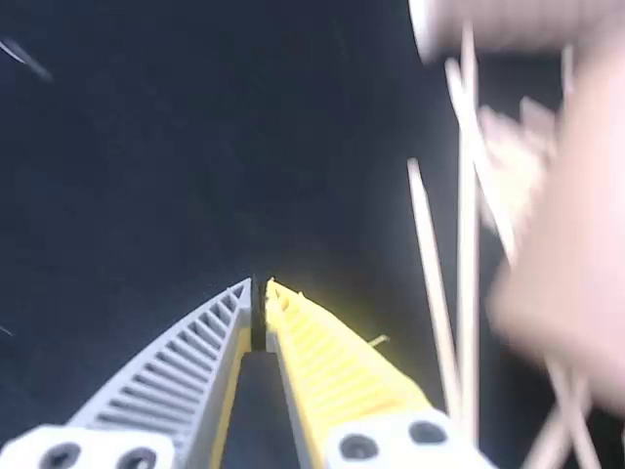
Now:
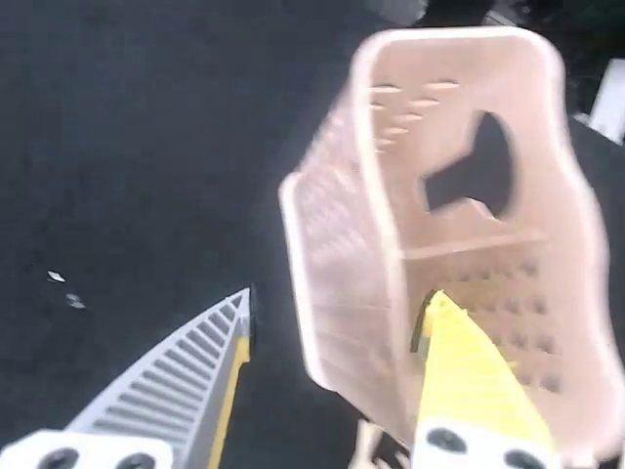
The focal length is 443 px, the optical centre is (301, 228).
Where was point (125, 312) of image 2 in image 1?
[130, 113]
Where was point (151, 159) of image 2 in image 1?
out of view
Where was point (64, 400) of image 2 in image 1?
[76, 214]
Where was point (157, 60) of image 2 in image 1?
out of view
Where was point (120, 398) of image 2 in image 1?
on the gripper
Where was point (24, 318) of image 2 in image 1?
[20, 144]
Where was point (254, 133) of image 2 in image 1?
out of view
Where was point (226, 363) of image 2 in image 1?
on the gripper
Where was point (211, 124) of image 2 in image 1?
out of view
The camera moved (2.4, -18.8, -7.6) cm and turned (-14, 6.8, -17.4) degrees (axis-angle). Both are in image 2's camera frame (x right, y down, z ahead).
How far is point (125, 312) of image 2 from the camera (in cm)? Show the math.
Match in image 1: (130, 113)
Lens distortion: small
With the camera's turn undone = (130, 113) rotated by (14, -6.8, 17.4) degrees = (111, -88)
Shift in y = -88 − 312 = -400 px
Pixels from centre = -88 − 228 = -316 px
Depth = (focal length × move down − pixels from centre × move ahead) / shift = (443 × (-18.8) − (-316) × (-7.6)) / (-400) = (-8328.4 − 2401.6) / (-400) = -10730 / (-400) = 26.8 cm
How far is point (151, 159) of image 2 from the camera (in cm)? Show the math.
Match in image 1: out of view, so can't triangulate
Depth by eye ≈ 28.4 cm
